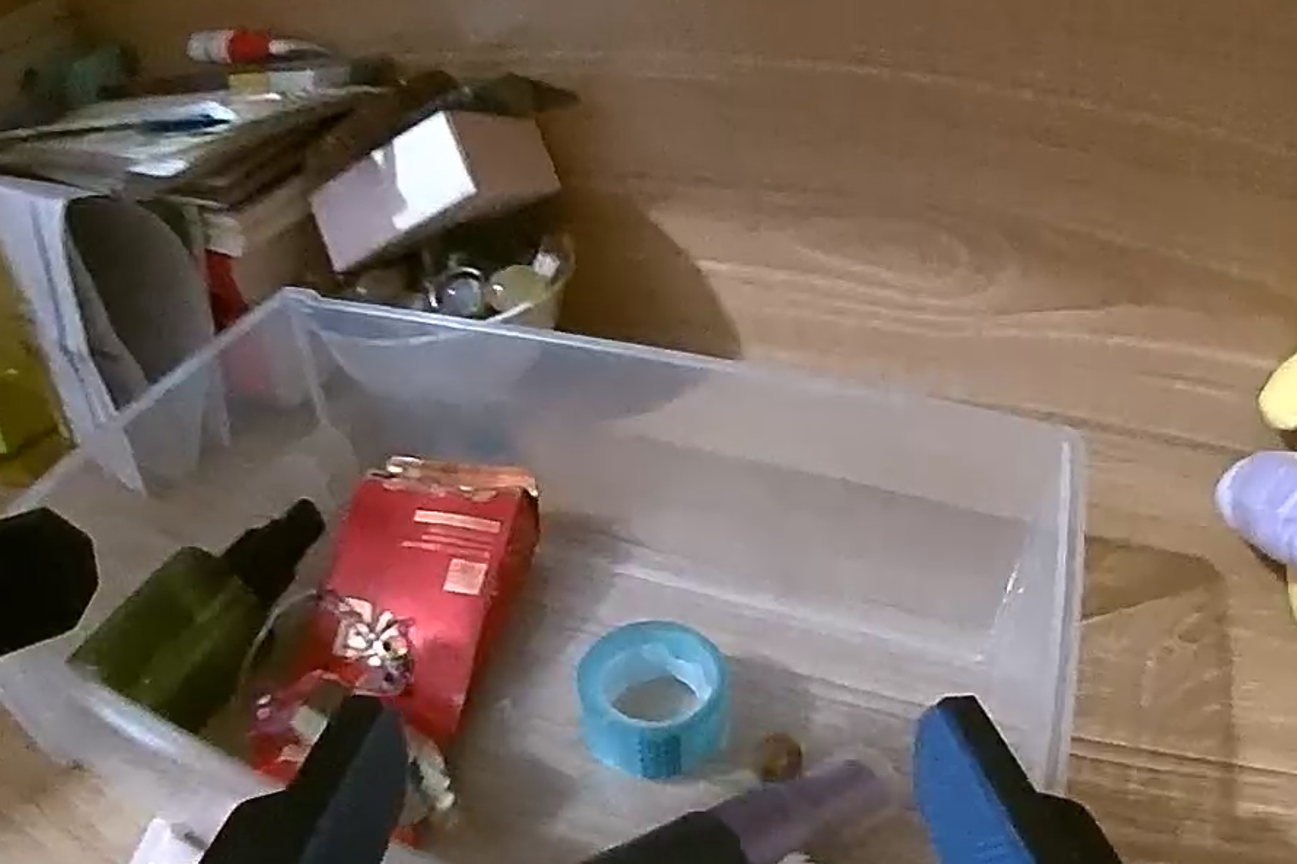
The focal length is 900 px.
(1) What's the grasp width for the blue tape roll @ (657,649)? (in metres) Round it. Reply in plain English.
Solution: The width across the blue tape roll @ (657,649) works out to 0.04 metres.
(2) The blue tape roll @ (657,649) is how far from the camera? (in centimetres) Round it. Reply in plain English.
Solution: The blue tape roll @ (657,649) appears at a camera distance of 23 centimetres.
